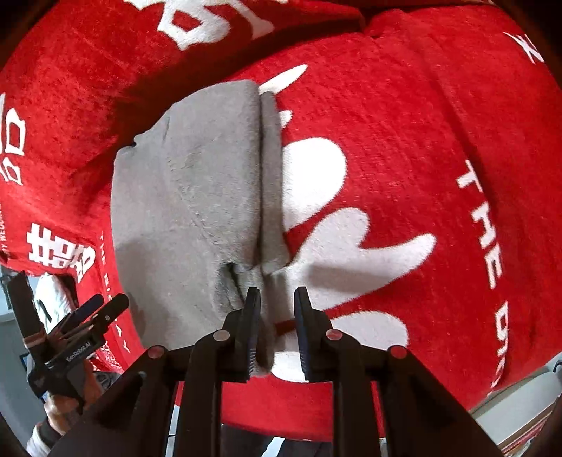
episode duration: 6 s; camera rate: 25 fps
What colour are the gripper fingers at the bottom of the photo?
Black
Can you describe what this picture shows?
A folded grey cloth lies on a red blanket with white shapes and lettering, with black gripper fingers in the foreground and another black gripper at the left.
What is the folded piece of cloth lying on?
It is lying on a red blanket with white designs.
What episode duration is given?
The episode duration given is 6 s.
Which is farther from the spot the photo was taken from, the spot at pixel (241,398) or the red cover at (403,140)?
spot at pixel (241,398)
